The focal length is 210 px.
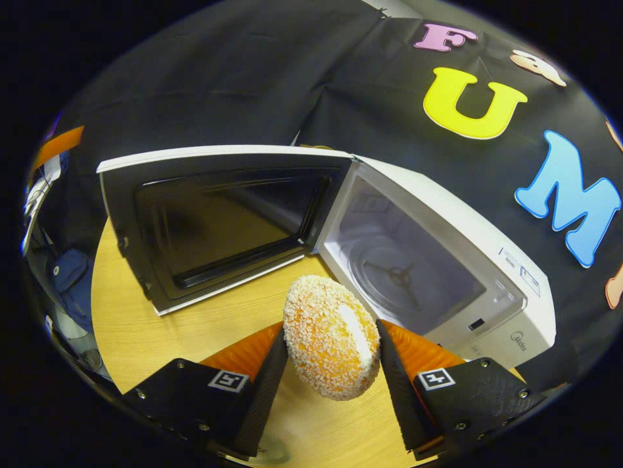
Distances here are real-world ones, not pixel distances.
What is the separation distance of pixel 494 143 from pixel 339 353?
649mm

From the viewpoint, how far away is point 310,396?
199 millimetres

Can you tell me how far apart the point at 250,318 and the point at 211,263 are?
109mm

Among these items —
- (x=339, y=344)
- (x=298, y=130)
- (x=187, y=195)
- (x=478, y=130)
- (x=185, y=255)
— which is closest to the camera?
(x=339, y=344)

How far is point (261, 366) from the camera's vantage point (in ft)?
0.268

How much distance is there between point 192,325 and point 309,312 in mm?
229

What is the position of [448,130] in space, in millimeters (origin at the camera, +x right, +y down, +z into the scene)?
(400, -360, 451)

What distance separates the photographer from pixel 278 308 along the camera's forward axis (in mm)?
315

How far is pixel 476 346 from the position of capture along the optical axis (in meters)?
0.131

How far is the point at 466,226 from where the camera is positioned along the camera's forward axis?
0.213 meters

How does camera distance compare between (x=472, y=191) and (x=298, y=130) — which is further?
(x=298, y=130)

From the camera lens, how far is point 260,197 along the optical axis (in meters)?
0.257

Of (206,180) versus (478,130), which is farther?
(478,130)

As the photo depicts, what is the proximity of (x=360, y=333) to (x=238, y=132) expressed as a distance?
1.183 meters

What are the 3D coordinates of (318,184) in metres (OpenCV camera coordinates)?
(0.011, -0.090, 0.324)

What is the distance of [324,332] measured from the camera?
0.349ft

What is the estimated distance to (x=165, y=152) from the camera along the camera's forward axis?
0.138 meters

